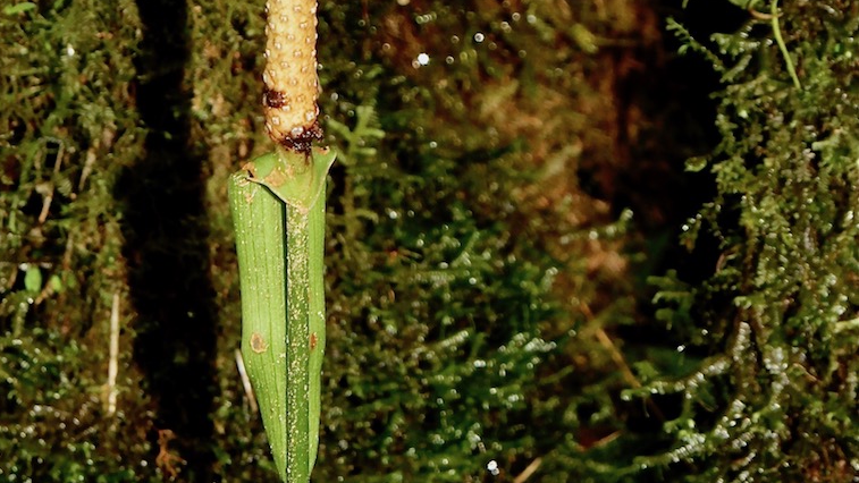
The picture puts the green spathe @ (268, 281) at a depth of 0.381 metres.
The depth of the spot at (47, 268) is 0.504 metres.
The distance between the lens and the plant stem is 0.382 metres.
